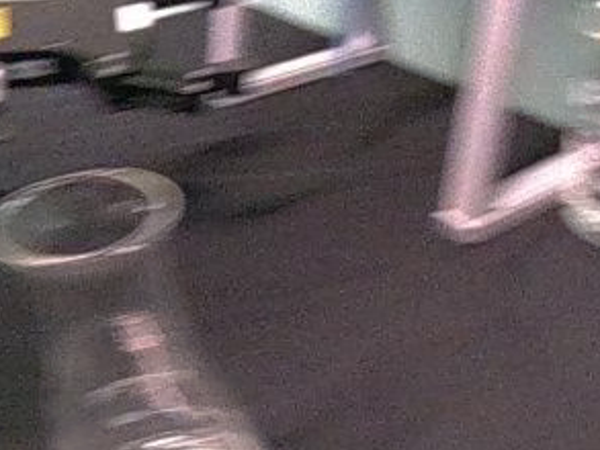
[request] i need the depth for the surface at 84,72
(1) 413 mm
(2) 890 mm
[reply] (1) 413 mm
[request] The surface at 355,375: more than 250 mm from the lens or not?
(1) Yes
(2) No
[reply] (1) Yes
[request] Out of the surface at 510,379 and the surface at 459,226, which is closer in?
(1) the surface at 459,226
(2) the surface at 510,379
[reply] (2) the surface at 510,379
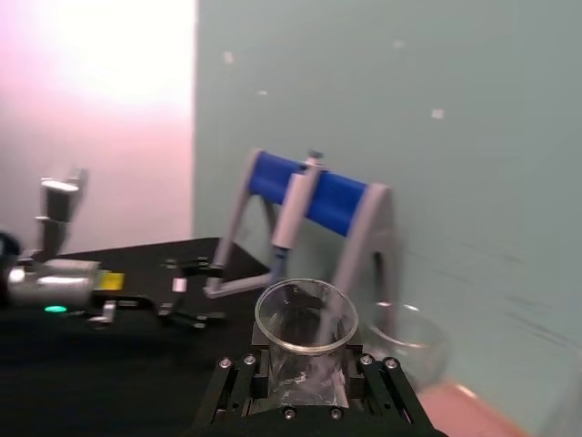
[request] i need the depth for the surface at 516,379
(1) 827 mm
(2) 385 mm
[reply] (2) 385 mm
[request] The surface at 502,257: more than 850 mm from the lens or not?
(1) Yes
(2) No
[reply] (2) No
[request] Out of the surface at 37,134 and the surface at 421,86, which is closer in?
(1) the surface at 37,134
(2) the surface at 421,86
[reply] (2) the surface at 421,86
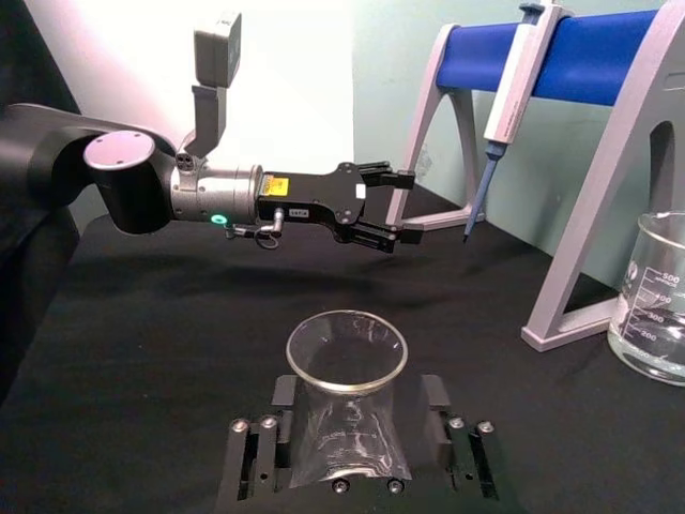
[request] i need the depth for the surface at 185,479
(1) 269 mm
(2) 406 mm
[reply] (1) 269 mm
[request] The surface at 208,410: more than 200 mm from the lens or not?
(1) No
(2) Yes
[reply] (2) Yes
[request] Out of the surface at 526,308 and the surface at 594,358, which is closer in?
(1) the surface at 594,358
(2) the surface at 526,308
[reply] (1) the surface at 594,358
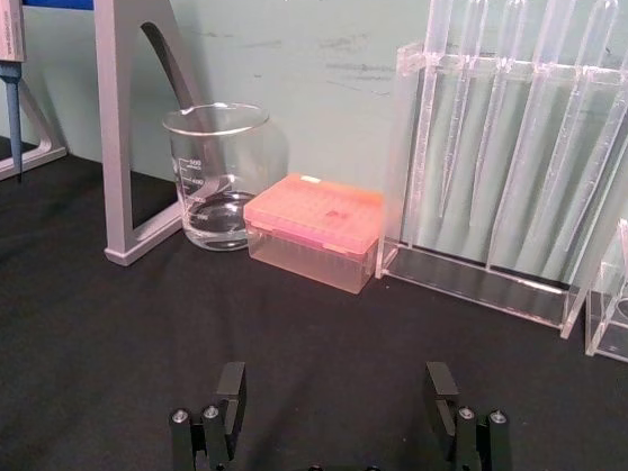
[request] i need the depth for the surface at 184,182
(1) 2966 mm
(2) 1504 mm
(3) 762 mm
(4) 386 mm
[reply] (4) 386 mm
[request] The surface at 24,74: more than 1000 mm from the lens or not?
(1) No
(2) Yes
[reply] (1) No
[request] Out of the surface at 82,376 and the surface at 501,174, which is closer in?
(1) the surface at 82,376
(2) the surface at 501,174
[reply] (1) the surface at 82,376
